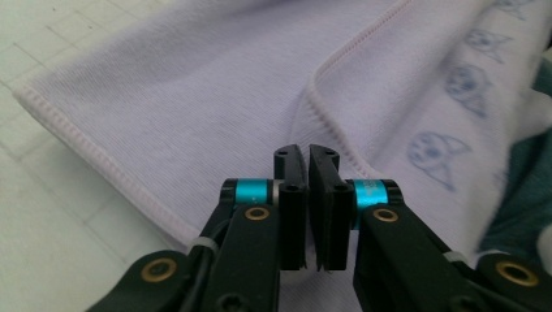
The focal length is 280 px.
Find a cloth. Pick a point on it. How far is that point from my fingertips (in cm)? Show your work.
Where the fingertips would meet: pixel (300, 174), depth ≈ 11.4 cm
Cloth: pixel (388, 81), depth ≈ 14.7 cm
Forward = object depth - fingertip depth = 14.7 - 11.4 = 3.3 cm
Right of the fingertips ≈ 4.9 cm
Down from the fingertips ≈ -4.7 cm
Total distance = sqrt(forward^2 + right^2 + down^2) = sqrt(3.3^2 + 4.9^2 + (-4.7)^2) = 7.5 cm
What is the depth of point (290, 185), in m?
0.081
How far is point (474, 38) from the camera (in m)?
0.178
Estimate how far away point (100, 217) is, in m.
0.115
